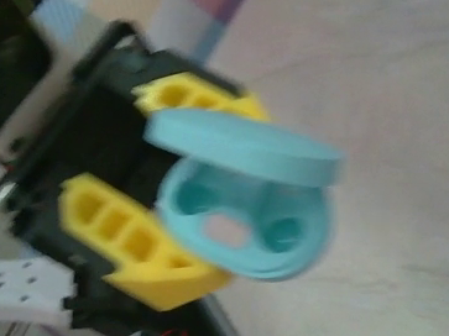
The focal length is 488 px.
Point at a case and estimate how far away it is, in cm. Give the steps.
Location: (250, 225)
Edges: (217, 263), (253, 119)
Size in pixels = √((253 − 217)² + (263 − 119)²) = 148 px
Physical size ≈ 4.5 cm
Distance from the camera = focal length × physical size / size in pixels = 488 × 4.5 / 148 = 14.8 cm
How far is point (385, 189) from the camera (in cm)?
42.7
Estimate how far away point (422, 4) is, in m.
0.452
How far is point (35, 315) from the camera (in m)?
0.460
